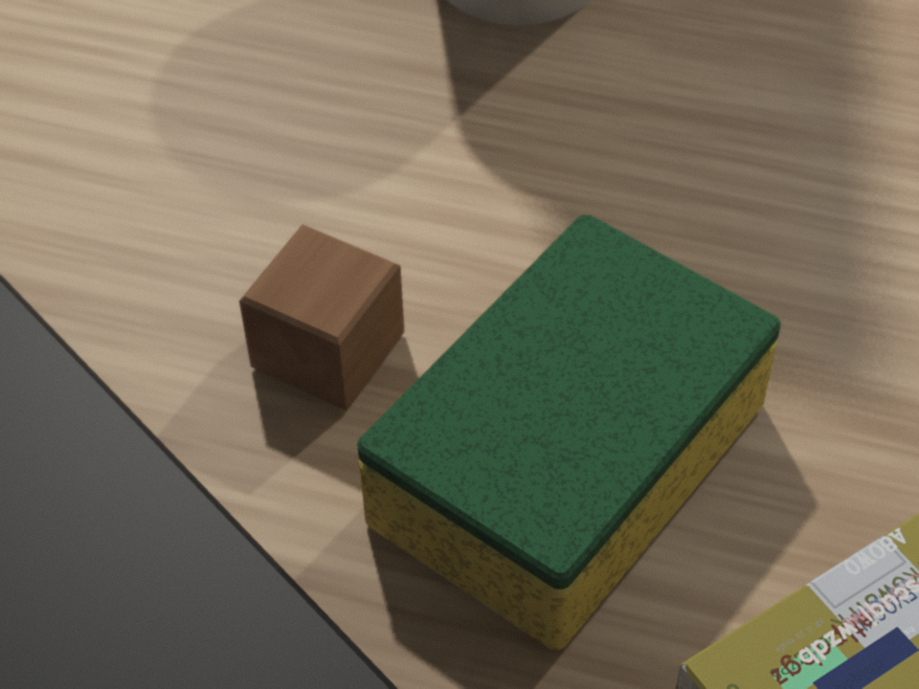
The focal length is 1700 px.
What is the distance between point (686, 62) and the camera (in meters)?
0.488

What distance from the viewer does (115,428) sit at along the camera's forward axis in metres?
0.396

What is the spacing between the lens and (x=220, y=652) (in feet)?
1.180

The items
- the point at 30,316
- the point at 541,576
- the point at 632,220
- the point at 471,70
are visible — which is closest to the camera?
the point at 541,576

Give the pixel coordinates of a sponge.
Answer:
(567, 427)

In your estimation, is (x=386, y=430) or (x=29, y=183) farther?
(x=29, y=183)

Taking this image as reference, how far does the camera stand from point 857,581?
1.126ft

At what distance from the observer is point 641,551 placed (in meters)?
0.384

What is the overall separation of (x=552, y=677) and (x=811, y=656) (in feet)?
0.201

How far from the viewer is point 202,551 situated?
37.5 cm

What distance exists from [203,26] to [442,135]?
0.277 ft

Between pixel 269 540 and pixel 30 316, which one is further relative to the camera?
pixel 30 316

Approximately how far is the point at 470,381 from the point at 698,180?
0.116 metres

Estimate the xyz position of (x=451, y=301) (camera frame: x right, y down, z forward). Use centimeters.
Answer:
(-0.2, -1.1, 43.4)

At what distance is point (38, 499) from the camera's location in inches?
15.12

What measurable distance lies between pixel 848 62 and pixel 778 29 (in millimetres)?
23

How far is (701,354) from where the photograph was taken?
38.1 cm

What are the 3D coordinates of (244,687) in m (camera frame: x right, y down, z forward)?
(-0.045, 0.072, 0.355)
